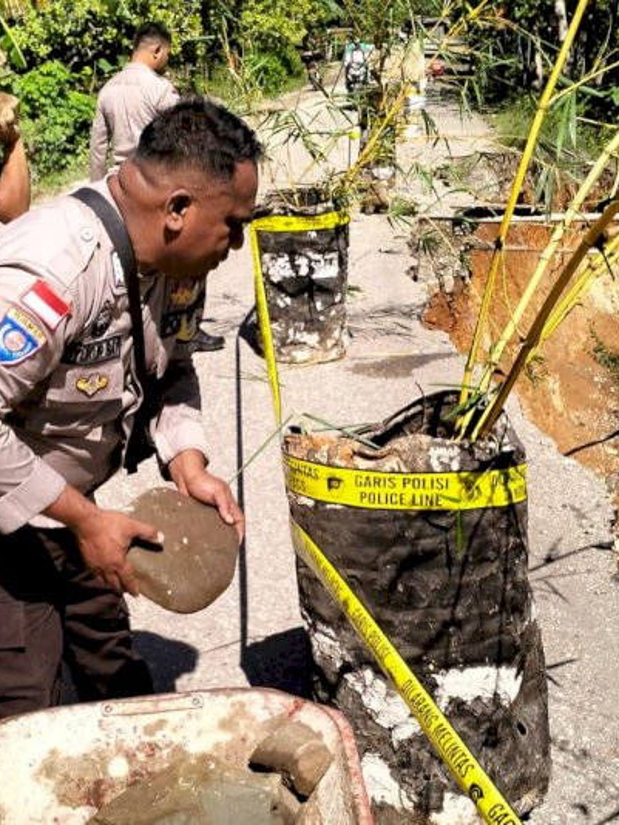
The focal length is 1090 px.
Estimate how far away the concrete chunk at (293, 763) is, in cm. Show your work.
Edges: (264, 737), (324, 775)
Physical size ~ 15.2 cm
Apparent size = sqrt((324 - 264)**2 + (775 - 737)**2) = 71 px
Distance = focal length * physical size / apparent size = 1090 * 15.2 / 71 = 233.4 cm
